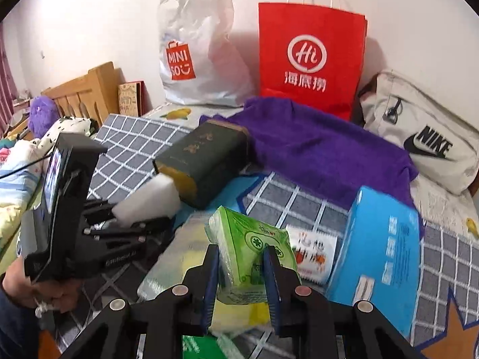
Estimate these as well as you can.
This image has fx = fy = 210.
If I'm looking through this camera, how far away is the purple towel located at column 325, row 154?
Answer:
34 cm
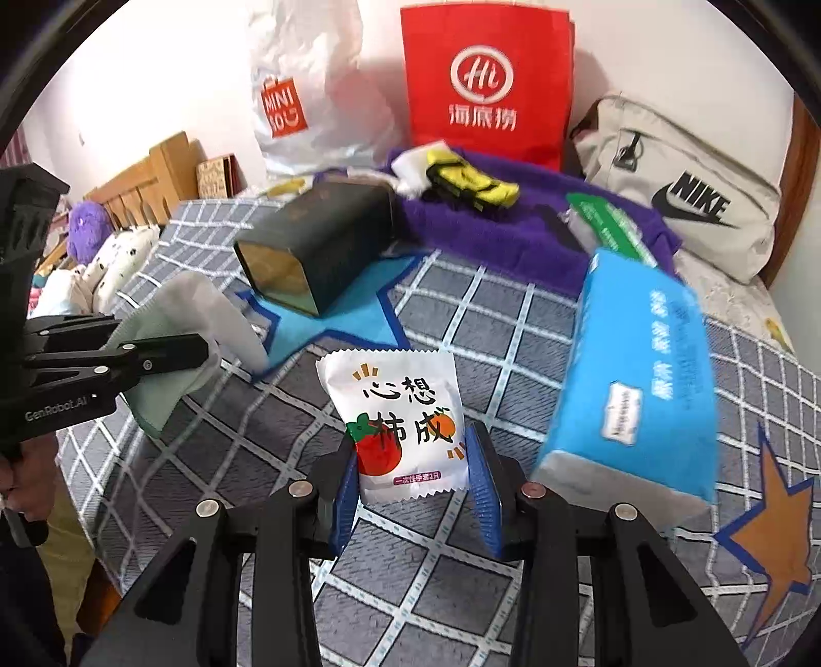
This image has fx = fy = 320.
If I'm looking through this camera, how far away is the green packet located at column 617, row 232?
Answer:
24 cm
